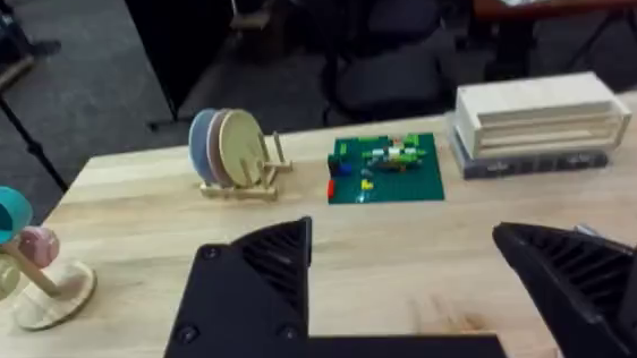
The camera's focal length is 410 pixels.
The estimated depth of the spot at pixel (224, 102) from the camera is 9.0 feet.
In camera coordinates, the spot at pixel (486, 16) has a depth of 4.5 feet.
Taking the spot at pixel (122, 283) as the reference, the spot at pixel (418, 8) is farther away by 5.4 feet.
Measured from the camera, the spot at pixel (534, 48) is 8.8 feet away.
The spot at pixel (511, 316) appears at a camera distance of 1.4 feet.
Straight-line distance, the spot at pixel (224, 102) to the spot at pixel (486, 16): 6.0 feet.
